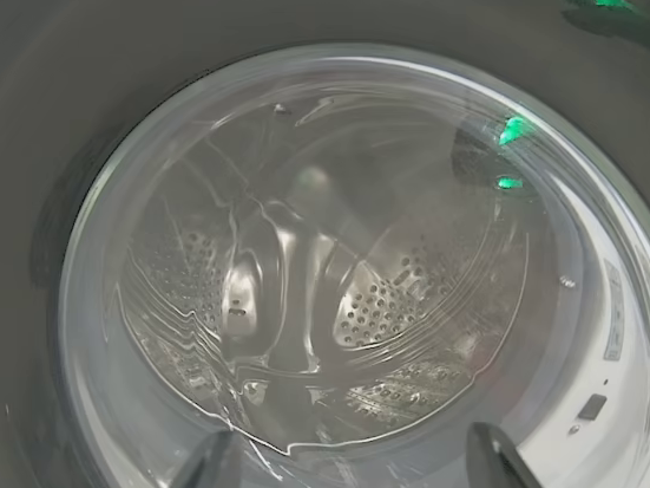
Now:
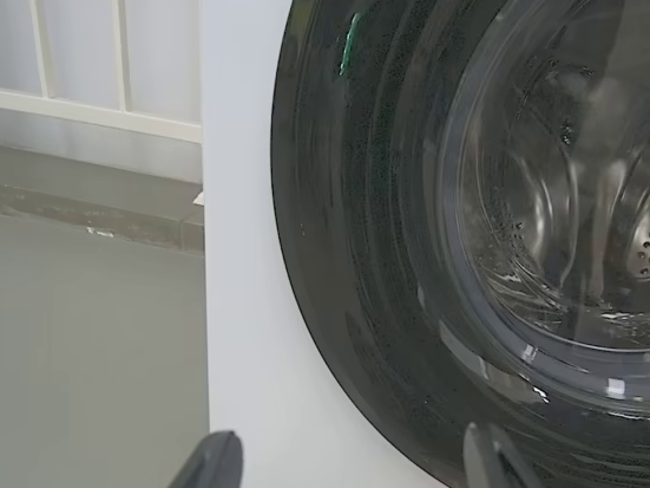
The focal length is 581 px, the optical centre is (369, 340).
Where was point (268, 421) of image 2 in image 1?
out of view
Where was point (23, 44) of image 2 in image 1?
out of view
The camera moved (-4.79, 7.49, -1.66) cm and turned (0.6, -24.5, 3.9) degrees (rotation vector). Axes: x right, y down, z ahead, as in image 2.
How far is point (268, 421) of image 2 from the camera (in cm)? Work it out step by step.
Match in image 1: out of view, so can't triangulate
Estimated depth: about 44.9 cm
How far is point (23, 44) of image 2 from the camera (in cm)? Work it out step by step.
Match in image 1: out of view, so can't triangulate
Estimated depth: about 101.9 cm
